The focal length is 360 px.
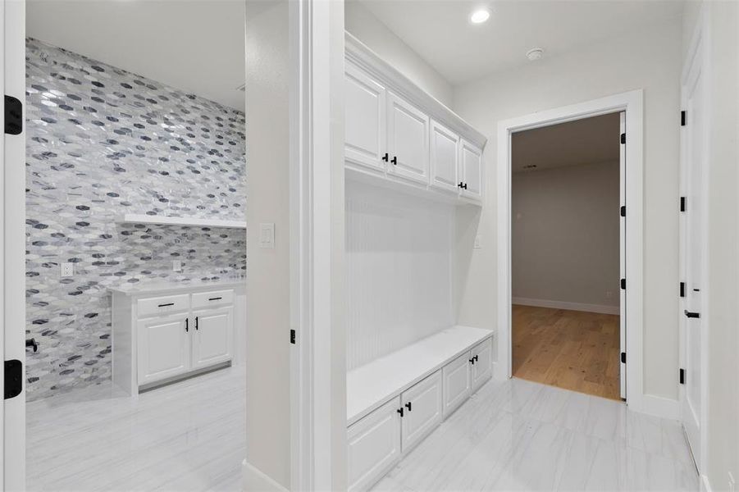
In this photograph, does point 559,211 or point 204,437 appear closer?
point 204,437

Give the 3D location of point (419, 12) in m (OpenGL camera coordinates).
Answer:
(0.35, 1.65, -2.53)

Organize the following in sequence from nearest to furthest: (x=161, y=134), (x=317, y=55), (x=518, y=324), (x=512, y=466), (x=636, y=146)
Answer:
(x=317, y=55)
(x=512, y=466)
(x=636, y=146)
(x=161, y=134)
(x=518, y=324)

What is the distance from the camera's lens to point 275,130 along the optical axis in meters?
1.60

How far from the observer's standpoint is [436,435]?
232 cm

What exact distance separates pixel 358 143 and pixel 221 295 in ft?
7.77

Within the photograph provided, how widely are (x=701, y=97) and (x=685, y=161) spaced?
2.25 ft

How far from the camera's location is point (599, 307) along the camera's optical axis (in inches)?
259

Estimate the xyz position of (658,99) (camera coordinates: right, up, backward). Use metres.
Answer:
(2.12, 1.08, -2.63)

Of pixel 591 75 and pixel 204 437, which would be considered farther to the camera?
pixel 591 75

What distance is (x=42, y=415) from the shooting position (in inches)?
103

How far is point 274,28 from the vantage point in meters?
1.61

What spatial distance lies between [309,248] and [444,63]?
258 cm

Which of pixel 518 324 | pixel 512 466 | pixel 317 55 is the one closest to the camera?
pixel 317 55

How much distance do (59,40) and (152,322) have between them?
2381mm

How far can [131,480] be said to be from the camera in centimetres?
192

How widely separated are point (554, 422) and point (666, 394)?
877 millimetres

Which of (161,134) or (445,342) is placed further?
(161,134)

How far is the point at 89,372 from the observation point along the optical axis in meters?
3.12

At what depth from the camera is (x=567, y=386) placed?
3.10m

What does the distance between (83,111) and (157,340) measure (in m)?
2.07

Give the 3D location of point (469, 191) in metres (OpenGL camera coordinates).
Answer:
(0.88, 0.48, -3.16)

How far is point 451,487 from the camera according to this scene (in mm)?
1831
